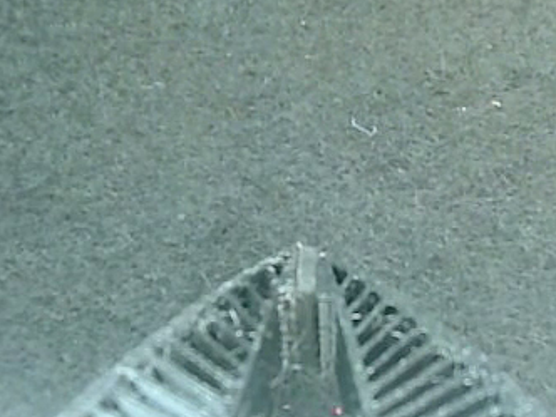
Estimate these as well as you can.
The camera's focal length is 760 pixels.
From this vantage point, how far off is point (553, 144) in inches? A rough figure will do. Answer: roughly 5 inches
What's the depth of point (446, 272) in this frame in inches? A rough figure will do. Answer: roughly 6 inches
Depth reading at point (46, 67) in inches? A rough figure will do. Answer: roughly 6 inches
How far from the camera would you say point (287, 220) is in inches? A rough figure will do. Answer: roughly 6 inches
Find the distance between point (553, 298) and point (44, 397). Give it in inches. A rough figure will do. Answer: roughly 4 inches
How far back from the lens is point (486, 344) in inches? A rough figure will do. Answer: roughly 6 inches
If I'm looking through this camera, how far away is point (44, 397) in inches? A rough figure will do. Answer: roughly 6 inches
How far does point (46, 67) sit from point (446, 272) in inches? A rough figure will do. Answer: roughly 3 inches
